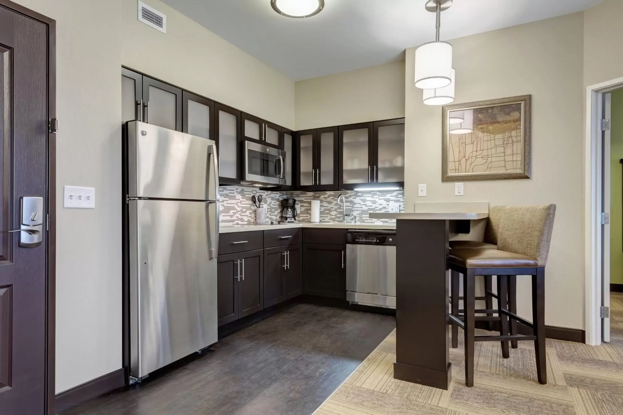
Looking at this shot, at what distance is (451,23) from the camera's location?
9.89ft

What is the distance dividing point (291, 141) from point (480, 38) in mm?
2299

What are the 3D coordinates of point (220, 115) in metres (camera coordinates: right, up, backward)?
(-0.86, 0.86, -3.30)

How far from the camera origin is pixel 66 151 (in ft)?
6.04

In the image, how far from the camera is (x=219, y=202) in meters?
2.66

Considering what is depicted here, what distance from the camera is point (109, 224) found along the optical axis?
6.72 feet

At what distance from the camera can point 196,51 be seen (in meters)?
3.14

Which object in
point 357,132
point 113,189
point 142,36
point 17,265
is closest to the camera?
point 17,265

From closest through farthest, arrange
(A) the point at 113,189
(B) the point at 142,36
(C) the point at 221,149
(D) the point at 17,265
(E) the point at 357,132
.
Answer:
(D) the point at 17,265, (A) the point at 113,189, (B) the point at 142,36, (C) the point at 221,149, (E) the point at 357,132

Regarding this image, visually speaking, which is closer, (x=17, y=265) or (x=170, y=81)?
(x=17, y=265)

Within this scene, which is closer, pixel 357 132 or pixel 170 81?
pixel 170 81

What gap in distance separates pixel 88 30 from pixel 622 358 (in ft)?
13.1

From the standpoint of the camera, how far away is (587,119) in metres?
2.75

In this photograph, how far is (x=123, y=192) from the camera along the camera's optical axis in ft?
7.00

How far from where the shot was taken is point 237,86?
3.63 meters

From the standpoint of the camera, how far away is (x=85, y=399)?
1.90 m

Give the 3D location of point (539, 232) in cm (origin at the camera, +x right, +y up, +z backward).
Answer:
(136, -15, -209)

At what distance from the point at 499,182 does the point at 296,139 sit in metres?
2.39

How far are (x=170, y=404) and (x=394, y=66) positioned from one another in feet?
12.3

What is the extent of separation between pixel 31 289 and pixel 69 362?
47 centimetres

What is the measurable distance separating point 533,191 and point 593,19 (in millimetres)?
1385

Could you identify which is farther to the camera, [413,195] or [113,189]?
[413,195]

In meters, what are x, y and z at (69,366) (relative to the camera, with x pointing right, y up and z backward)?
(-1.27, -0.84, -1.85)
